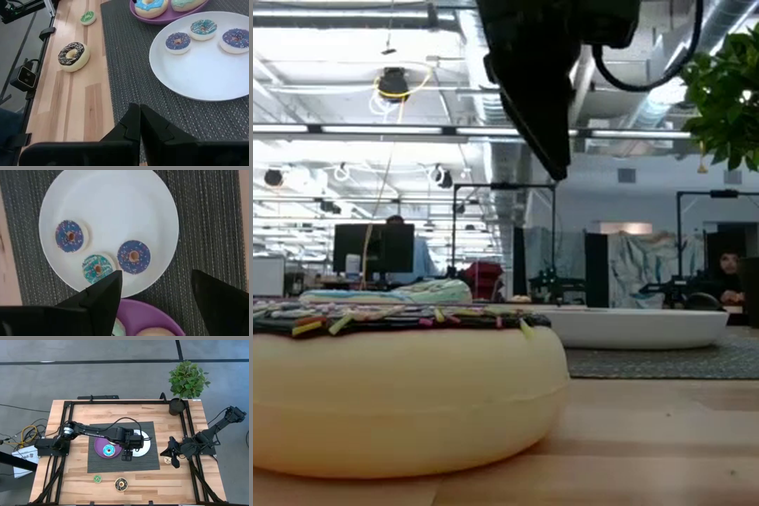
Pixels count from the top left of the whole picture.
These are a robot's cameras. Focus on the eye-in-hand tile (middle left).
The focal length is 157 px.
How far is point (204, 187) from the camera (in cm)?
21.8
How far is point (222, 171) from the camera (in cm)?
21.4
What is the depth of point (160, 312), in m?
0.21
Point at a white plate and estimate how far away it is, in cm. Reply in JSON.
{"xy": [133, 201], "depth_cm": 22.5}
